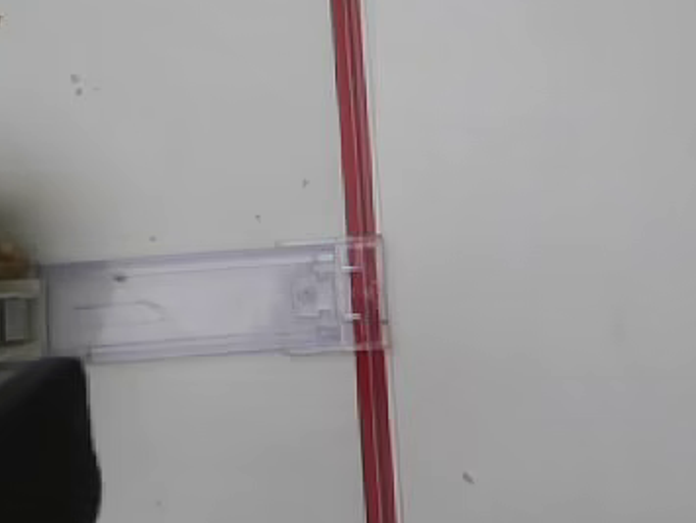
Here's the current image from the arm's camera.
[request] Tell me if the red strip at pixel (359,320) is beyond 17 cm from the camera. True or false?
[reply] True.
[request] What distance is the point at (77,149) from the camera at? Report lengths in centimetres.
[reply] 33.7 cm.
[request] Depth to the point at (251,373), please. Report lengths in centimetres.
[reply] 33.3 cm.
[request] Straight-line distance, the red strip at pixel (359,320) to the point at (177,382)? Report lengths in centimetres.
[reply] 6.5 cm.
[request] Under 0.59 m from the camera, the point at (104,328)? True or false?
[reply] True.
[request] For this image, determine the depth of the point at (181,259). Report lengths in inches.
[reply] 13.2 in.
